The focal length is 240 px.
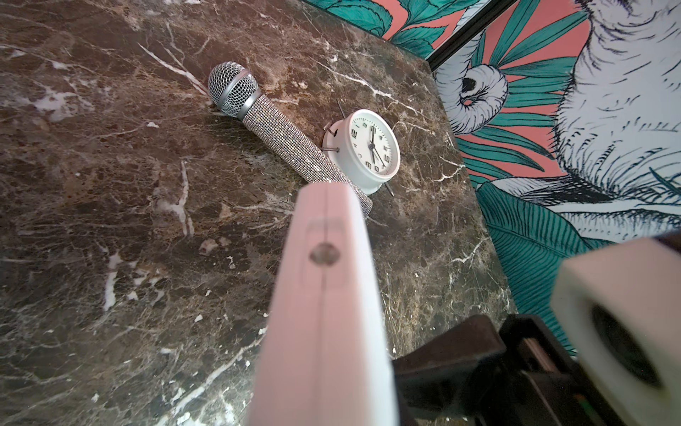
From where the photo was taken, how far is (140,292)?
193 millimetres

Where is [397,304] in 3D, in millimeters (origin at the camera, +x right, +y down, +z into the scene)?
(92, 134, 347)

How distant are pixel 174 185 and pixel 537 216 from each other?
72.4cm

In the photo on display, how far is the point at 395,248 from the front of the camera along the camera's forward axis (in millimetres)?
378

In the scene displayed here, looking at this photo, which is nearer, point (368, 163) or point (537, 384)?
point (537, 384)

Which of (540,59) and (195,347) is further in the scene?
(540,59)

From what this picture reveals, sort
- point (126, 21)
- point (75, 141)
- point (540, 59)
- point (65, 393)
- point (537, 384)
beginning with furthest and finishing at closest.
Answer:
1. point (540, 59)
2. point (126, 21)
3. point (75, 141)
4. point (65, 393)
5. point (537, 384)

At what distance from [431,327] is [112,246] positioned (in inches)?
16.00

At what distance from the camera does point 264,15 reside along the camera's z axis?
0.359m

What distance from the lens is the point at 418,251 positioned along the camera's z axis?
0.409 metres

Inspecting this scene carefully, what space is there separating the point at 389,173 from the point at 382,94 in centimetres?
21.9

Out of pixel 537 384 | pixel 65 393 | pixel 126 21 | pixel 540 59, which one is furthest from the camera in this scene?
pixel 540 59

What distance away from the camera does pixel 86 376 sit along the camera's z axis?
165 mm

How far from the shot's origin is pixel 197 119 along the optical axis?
0.258m

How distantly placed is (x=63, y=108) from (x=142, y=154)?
61mm

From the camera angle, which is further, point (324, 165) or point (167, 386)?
point (324, 165)

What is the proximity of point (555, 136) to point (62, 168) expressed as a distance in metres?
0.797

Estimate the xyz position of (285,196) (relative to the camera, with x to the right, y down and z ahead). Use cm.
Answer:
(-5.8, -1.0, 29.2)

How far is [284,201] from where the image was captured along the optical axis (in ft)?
0.949

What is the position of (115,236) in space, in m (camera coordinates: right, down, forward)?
(-0.176, 0.024, 0.193)

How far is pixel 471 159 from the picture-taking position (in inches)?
26.55

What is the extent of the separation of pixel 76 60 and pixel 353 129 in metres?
0.282

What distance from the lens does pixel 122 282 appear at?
188 mm
